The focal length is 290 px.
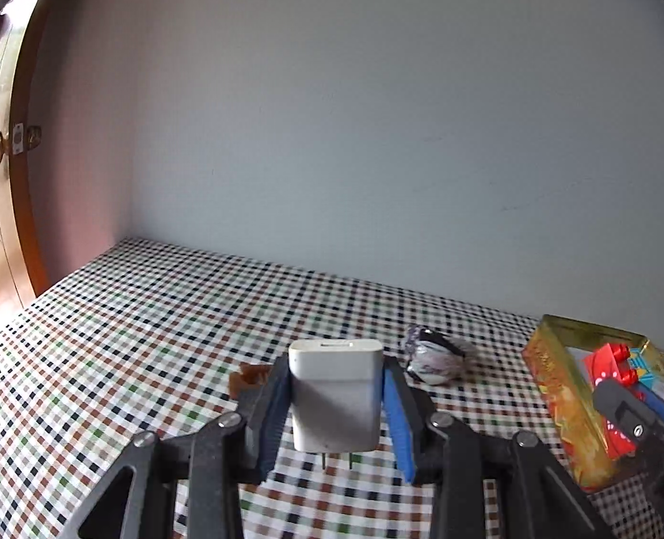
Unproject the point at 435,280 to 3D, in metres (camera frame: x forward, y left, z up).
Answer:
(0.341, -0.126, -0.013)

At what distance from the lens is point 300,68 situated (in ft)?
0.890

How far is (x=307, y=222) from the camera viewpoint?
0.342m

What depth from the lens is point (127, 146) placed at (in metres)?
0.338

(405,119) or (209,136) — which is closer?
(405,119)

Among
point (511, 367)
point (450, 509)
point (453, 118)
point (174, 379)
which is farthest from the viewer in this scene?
point (453, 118)

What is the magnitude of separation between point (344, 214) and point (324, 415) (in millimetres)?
261

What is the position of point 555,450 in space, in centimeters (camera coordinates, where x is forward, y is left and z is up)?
(14.5, -17.7, -13.8)

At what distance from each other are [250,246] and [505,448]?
0.352 meters

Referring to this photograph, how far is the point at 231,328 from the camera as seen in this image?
24.4cm

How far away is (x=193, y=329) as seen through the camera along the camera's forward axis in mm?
234

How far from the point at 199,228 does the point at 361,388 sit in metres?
0.351

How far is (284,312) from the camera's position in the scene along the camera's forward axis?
0.278 metres

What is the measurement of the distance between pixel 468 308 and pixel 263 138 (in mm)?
319

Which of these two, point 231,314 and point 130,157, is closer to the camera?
point 231,314

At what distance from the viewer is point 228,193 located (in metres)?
0.344

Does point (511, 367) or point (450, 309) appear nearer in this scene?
point (511, 367)

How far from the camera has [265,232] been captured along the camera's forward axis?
1.164 feet

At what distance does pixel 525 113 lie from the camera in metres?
0.241

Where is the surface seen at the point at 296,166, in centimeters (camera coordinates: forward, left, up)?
(31.9, 4.1, 11.8)

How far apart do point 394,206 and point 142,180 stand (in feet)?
1.183

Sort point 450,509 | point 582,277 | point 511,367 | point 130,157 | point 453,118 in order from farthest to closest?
point 130,157 → point 582,277 → point 453,118 → point 511,367 → point 450,509

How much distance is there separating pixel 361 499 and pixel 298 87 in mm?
371
